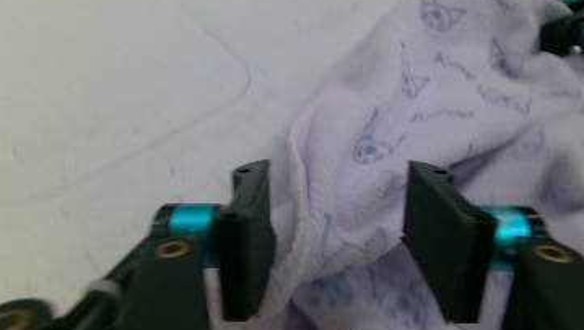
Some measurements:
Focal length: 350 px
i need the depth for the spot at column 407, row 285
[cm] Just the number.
12.6

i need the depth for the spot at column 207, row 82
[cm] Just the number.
20.1

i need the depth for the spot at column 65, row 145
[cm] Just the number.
16.0

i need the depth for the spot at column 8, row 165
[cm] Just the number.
15.0

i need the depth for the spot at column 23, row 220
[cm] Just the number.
13.7

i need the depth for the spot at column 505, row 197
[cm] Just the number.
15.7

